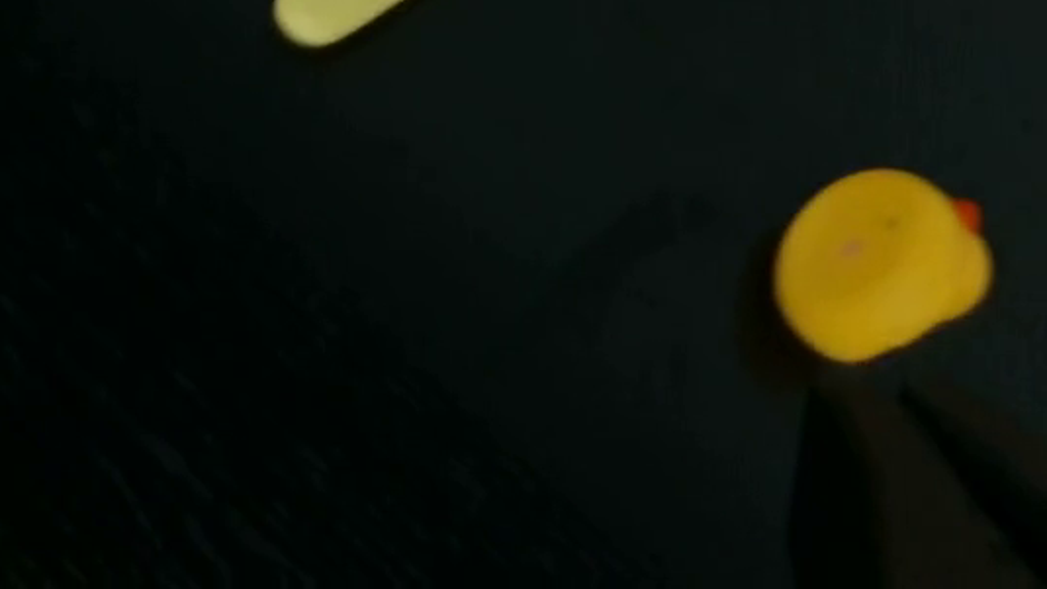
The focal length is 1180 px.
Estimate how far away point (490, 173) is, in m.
0.329
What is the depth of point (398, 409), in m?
0.301
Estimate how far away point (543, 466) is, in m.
0.302
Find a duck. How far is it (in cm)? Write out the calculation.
Location: (883, 263)
Edge pixels: (779, 312), (959, 216)
Apparent span = √((959 - 779)² + (312 - 216)²) = 204 px
Physical span ≈ 5.1 cm
Distance = focal length × physical span / apparent span = 1180 × 5.1 / 204 = 29.5 cm
